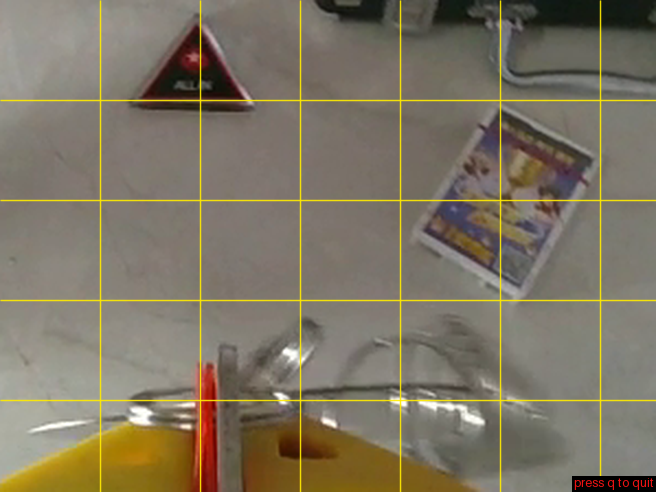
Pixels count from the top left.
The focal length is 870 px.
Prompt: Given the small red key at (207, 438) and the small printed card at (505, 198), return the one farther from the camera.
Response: the small printed card

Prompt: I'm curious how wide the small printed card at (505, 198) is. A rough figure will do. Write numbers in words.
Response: two inches

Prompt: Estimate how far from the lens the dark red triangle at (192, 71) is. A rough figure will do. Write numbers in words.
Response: nineteen inches

